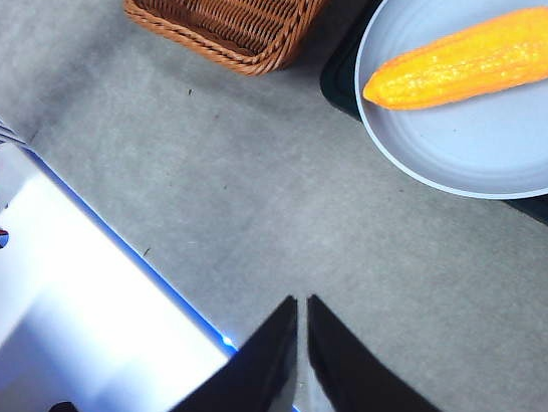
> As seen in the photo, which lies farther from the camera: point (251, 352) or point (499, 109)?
point (499, 109)
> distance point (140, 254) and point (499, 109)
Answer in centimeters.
about 32.6cm
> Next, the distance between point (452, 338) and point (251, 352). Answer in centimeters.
about 25.0cm
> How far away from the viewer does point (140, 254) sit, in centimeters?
about 42.8cm
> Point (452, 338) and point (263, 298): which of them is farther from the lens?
point (263, 298)
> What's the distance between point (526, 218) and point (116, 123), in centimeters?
about 39.3cm
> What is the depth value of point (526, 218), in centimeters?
about 29.5cm
